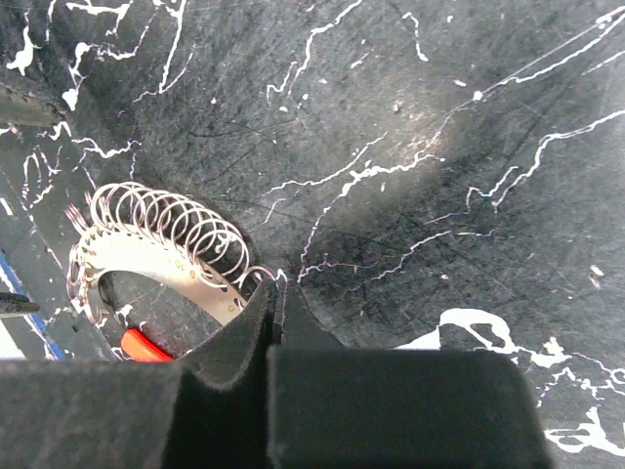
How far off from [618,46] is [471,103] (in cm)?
3.1

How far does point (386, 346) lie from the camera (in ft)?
0.482

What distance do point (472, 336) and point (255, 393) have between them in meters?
0.103

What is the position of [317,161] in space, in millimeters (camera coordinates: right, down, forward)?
(2, -24, 138)

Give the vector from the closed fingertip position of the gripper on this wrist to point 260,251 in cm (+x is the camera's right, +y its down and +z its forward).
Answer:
(-0.8, -1.3, 1.4)

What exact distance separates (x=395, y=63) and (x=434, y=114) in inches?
0.70

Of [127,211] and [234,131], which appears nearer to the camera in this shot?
[234,131]

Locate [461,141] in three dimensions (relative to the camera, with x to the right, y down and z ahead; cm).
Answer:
(4.0, -2.5, 11.5)

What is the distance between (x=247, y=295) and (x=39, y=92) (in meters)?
0.100

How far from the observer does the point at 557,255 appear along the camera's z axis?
4.44 inches

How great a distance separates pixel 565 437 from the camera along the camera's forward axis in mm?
128

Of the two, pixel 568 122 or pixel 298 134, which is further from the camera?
pixel 298 134

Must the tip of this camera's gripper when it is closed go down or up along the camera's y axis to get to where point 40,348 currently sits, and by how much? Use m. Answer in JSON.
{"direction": "down", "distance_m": 0.063}

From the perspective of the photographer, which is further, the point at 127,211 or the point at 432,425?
the point at 127,211

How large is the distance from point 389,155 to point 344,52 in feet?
0.106

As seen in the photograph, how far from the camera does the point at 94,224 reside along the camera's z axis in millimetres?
209

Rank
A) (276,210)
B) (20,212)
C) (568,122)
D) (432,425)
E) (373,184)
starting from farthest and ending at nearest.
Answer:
(20,212)
(276,210)
(373,184)
(568,122)
(432,425)

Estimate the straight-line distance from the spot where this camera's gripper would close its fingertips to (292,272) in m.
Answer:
0.012

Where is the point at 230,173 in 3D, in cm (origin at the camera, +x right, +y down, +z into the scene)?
(-3.1, -2.3, 15.8)

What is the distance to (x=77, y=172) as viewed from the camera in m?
0.205

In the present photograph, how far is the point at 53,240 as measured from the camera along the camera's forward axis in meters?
0.240

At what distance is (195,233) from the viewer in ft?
0.576

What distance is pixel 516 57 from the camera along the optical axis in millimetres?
103

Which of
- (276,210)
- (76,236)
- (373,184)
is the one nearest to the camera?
(373,184)

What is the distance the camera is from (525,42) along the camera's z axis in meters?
0.101

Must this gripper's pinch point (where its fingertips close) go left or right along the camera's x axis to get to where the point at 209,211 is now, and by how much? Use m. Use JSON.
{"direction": "left", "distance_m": 0.029}

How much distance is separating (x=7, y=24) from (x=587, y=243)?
0.251m
